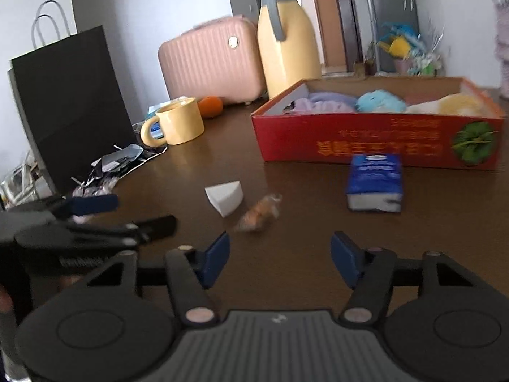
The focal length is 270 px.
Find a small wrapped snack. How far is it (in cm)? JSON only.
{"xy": [259, 218], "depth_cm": 26.8}
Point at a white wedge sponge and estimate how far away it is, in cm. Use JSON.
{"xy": [225, 197], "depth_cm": 29.1}
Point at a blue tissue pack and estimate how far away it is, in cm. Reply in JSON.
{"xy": [375, 183], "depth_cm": 25.0}
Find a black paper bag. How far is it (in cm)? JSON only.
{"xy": [69, 99], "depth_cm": 44.0}
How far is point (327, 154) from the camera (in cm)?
34.2
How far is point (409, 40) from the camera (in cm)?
210.2
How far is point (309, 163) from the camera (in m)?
0.362
